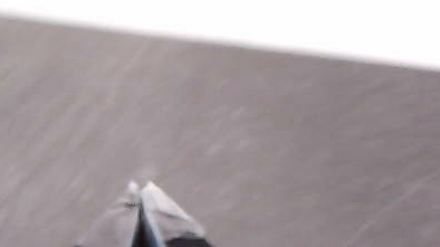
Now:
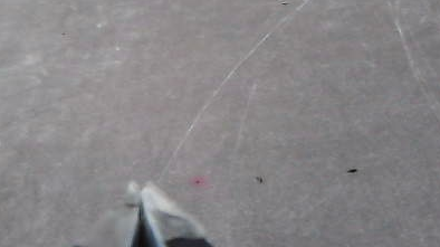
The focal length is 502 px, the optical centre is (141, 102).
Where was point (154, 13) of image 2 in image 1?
[267, 153]
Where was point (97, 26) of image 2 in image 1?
[213, 150]
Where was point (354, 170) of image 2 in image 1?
out of view
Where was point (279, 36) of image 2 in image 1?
[385, 229]
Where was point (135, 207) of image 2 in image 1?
on the gripper
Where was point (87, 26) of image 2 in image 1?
[203, 147]
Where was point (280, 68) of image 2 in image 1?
out of view
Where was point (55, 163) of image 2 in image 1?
out of view
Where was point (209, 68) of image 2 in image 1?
out of view
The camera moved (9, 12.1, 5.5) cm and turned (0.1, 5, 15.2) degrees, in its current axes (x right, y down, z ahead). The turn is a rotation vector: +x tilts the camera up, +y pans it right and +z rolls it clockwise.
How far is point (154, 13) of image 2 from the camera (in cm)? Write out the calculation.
In image 1: (267, 153)
Lens distortion: small
Without the rotation = (267, 153) rotated by (-0.1, -5, -15.2) degrees = (231, 124)
Parallax in y = 124 - 13 = 111 px
Pixels from centre = 124 - 102 = 22 px
Depth = (focal length * move down - pixels from centre * move ahead) / parallax = (502 * 12.1 - 22 * 5.5) / 111 = (6074.2 - 121) / 111 = 5953.2 / 111 = 53.6 cm
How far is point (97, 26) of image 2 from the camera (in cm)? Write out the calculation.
In image 1: (213, 150)
Lens distortion: small
Without the rotation = (213, 150) rotated by (-0.1, -5, -15.2) degrees = (179, 136)
Parallax in y = 136 - 26 = 110 px
Pixels from centre = 136 - 102 = 34 px
Depth = (focal length * move down - pixels from centre * move ahead) / parallax = (502 * 12.1 - 34 * 5.5) / 110 = (6074.2 - 187) / 110 = 5887.2 / 110 = 53.5 cm
